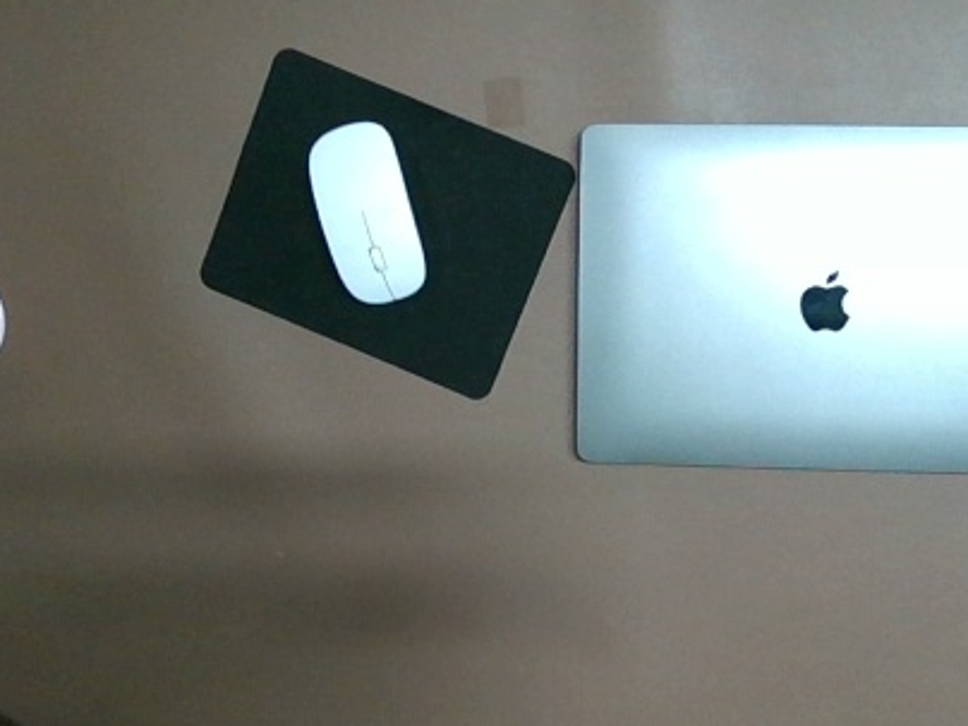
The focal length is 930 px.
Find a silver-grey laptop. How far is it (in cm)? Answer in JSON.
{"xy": [811, 293], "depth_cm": 57.2}
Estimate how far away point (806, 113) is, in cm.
56.2
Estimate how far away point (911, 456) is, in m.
0.581
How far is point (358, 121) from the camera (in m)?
0.583
